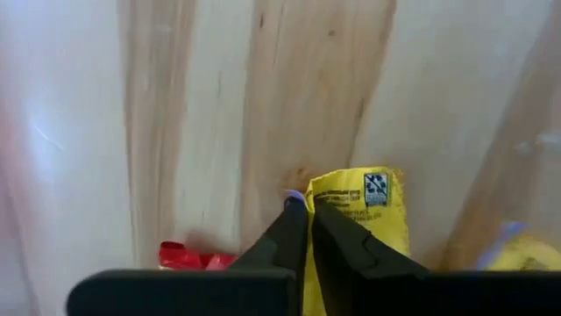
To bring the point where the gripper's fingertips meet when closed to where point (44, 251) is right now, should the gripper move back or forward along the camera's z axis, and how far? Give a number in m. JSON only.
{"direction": "forward", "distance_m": 0.024}

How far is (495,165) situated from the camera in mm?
105

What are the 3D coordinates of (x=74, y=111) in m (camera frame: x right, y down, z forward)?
(-0.080, -0.019, 0.107)

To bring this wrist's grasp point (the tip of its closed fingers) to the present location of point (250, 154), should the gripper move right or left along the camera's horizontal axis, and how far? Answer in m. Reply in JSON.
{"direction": "left", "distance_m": 0.023}

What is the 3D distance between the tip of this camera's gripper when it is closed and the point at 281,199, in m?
0.01

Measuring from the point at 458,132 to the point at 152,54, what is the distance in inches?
4.41

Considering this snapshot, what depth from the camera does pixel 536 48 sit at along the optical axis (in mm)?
90

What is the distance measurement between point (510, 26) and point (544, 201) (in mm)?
68

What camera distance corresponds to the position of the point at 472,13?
8.8 cm

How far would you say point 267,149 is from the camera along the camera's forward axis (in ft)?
0.35

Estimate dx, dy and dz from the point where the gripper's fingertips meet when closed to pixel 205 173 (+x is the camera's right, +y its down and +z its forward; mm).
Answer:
(-41, -14, 4)

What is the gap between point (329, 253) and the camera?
7.7 centimetres

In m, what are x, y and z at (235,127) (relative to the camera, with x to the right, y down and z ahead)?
(-0.018, -0.012, 0.106)

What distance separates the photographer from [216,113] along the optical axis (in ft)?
0.34

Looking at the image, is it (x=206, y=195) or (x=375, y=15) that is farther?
(x=206, y=195)

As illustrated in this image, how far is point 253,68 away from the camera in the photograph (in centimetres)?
9.8

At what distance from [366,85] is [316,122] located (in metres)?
0.02

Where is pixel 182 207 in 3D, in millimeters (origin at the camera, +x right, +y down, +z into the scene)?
(-42, 20, 120)

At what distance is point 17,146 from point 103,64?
5.4cm

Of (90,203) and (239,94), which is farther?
(90,203)

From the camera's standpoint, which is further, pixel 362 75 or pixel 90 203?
pixel 90 203

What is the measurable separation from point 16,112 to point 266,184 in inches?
3.97

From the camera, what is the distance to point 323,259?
0.271 ft

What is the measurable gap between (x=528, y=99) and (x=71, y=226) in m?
0.19

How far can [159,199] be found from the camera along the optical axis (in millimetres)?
119
